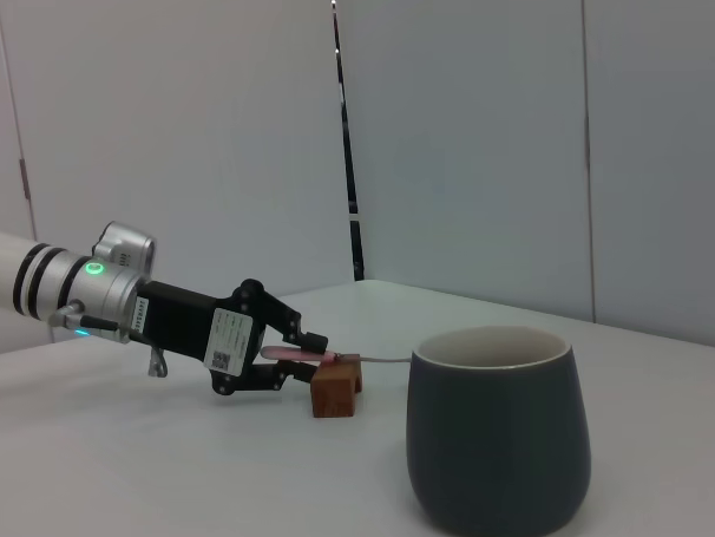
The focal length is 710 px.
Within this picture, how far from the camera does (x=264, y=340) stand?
2.609 ft

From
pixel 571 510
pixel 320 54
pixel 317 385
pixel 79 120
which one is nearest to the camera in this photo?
pixel 571 510

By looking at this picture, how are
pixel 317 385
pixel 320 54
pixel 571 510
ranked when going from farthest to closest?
pixel 320 54 > pixel 317 385 > pixel 571 510

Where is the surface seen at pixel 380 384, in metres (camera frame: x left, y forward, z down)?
(-0.020, 0.616, 0.100)

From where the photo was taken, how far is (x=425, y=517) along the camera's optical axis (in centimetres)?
39.1

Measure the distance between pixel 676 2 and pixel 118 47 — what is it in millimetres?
620

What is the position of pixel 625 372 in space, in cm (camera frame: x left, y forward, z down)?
(-22.1, 59.1, 8.6)

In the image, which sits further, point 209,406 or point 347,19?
point 347,19

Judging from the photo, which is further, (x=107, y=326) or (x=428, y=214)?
(x=428, y=214)

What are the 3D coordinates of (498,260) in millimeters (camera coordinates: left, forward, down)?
(-166, 841, -10)

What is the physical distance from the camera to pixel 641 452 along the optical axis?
17.58 inches

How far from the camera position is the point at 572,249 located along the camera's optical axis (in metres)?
0.739

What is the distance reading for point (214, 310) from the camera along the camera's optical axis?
562 mm

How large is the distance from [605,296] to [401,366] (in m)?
0.224

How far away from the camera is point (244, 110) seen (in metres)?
0.969

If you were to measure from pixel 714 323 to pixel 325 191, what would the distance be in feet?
1.914

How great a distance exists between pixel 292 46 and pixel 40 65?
0.326m

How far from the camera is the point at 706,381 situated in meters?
0.556

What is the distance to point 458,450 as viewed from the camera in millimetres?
354

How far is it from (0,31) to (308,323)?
0.473 metres

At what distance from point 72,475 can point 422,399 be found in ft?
0.867

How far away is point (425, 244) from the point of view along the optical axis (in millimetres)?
957

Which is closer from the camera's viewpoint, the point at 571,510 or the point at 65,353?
the point at 571,510
